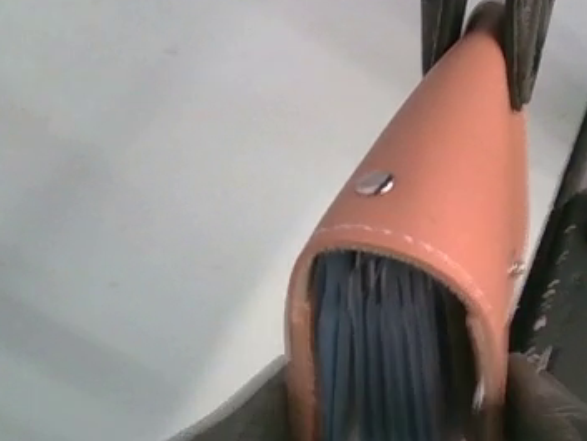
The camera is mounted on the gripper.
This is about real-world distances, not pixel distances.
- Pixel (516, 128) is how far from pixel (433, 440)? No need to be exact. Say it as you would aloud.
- eight centimetres
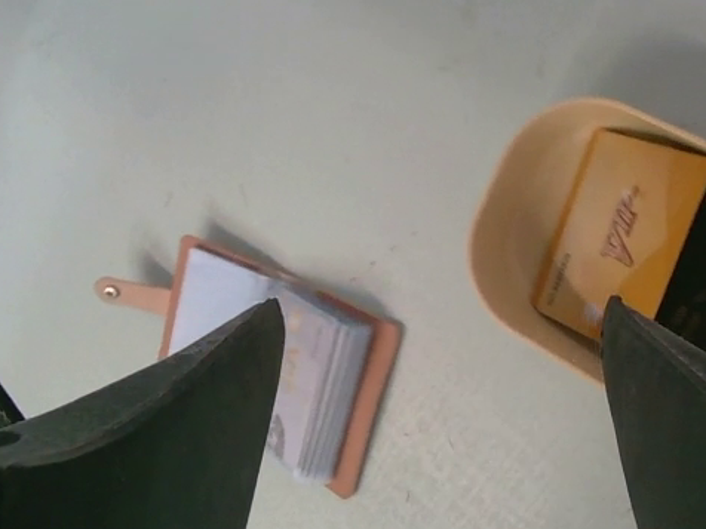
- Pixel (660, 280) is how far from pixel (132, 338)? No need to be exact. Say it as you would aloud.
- thirty-six centimetres
